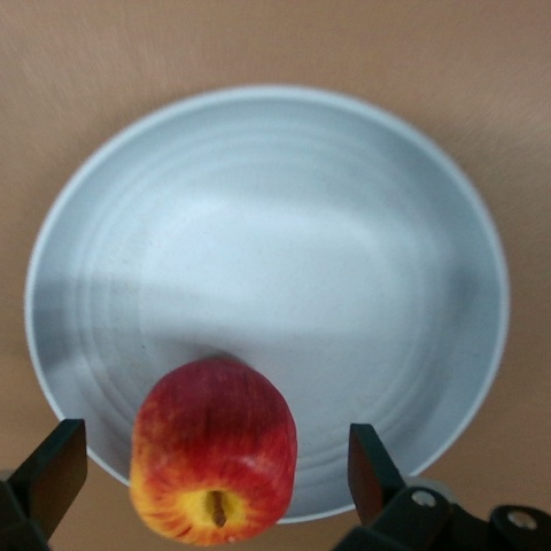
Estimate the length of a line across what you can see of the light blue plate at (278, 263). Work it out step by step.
Actual size ≈ 19.5 cm
Edges: (37, 240), (500, 357)
Size in pixels = √((500 - 37)² + (357 - 240)²) = 478 px
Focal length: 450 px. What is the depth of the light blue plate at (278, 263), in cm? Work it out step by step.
Depth = focal length · actual size / size in pixels = 450 · 19.5 / 478 = 18.4 cm
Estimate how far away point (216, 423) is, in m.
0.164
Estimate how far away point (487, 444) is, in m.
0.237
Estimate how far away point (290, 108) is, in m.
0.161
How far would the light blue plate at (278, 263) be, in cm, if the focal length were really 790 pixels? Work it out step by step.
Depth = focal length · actual size / size in pixels = 790 · 19.5 / 478 = 32.2 cm
